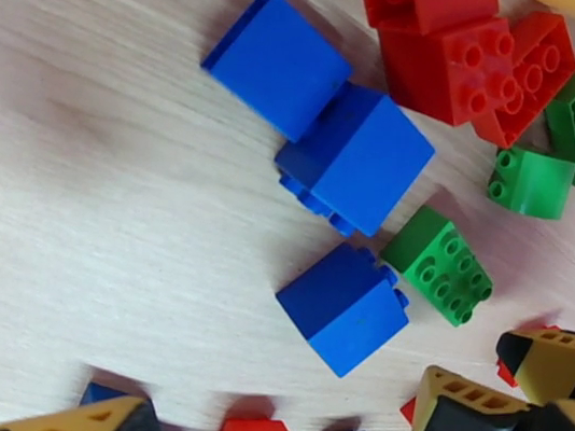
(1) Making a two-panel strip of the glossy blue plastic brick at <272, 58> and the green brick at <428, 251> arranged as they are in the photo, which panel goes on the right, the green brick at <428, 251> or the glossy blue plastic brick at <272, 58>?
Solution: the green brick
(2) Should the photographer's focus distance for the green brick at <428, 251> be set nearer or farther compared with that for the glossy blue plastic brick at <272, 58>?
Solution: farther
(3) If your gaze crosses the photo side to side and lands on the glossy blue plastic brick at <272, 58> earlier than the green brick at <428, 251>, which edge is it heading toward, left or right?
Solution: right
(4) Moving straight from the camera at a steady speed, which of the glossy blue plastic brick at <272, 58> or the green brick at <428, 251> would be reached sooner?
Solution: the glossy blue plastic brick
